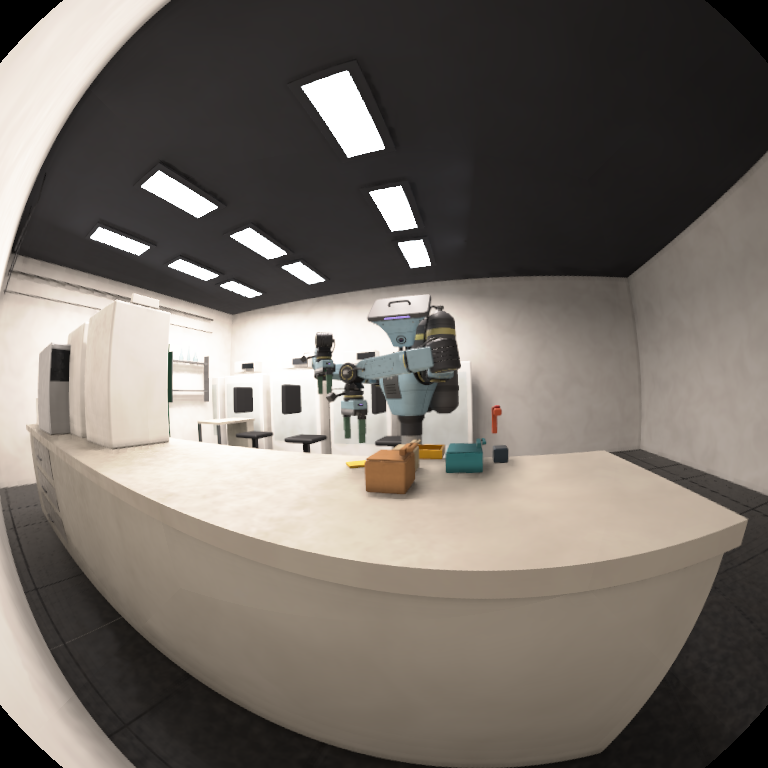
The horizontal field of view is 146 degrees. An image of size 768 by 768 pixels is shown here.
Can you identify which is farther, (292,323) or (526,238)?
(292,323)

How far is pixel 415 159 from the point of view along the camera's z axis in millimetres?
1980

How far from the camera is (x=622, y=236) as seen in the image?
2.681 m

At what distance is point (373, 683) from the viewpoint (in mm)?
404

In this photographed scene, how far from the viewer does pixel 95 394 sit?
1045mm

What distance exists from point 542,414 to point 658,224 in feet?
10.923

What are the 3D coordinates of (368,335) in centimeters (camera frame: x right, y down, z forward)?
(-27.0, -84.5, 520.8)

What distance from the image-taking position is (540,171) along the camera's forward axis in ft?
6.354

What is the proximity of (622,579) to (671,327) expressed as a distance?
462.5cm

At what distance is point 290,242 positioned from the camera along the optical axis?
3.314 meters

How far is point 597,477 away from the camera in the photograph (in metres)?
0.621

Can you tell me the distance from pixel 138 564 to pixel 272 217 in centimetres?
316.5

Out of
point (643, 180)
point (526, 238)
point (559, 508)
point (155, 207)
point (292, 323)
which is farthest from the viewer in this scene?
point (292, 323)

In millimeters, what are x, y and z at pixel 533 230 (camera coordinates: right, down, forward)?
(1792, -1840, 2988)

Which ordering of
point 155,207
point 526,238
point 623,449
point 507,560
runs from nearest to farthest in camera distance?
point 507,560 < point 155,207 < point 526,238 < point 623,449

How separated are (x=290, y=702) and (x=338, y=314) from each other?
5.399 m

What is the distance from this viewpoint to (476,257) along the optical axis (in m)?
3.886

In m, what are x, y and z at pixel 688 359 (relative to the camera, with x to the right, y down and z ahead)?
(3.966, -0.319, 2.485)

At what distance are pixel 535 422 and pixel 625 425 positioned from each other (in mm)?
1705

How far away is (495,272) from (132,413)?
4860mm

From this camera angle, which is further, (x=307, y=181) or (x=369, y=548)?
(x=307, y=181)

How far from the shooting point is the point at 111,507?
68.0cm
